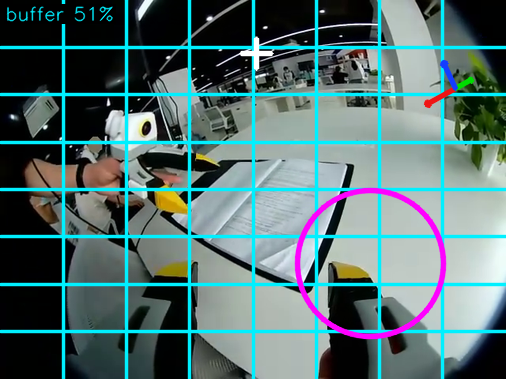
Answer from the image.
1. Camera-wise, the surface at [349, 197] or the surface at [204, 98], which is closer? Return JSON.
{"value": "surface at [349, 197]"}
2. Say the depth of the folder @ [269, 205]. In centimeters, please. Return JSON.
{"value_cm": 32.7}
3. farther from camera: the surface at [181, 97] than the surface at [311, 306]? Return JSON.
{"value": true}
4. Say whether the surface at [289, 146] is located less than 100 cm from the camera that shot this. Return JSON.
{"value": true}
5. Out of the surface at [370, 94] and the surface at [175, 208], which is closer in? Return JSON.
{"value": "surface at [175, 208]"}
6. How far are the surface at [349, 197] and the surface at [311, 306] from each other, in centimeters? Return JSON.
{"value_cm": 21.3}
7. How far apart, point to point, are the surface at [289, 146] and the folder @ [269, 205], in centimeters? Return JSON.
{"value_cm": 30.3}
